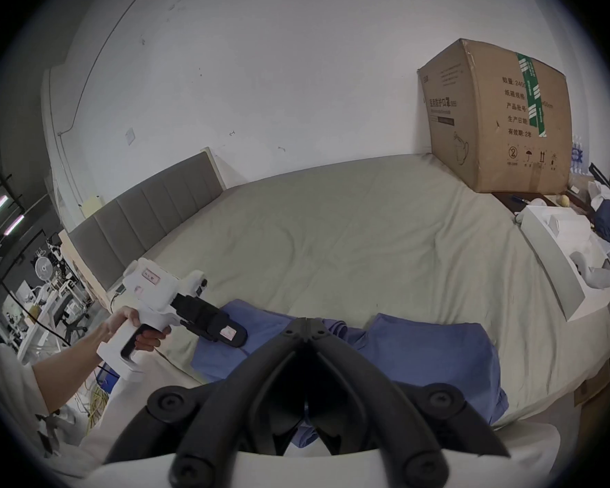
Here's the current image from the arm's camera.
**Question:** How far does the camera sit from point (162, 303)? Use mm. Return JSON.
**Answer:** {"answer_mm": 235}

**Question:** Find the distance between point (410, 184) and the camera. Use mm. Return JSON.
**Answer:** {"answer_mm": 618}

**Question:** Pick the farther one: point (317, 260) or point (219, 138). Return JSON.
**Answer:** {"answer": "point (219, 138)"}

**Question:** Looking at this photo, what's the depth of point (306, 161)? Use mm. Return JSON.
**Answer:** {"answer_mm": 1204}

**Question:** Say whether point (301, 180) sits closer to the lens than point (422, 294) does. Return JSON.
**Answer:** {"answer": false}

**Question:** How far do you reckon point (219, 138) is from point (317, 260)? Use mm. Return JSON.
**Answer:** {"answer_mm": 1342}

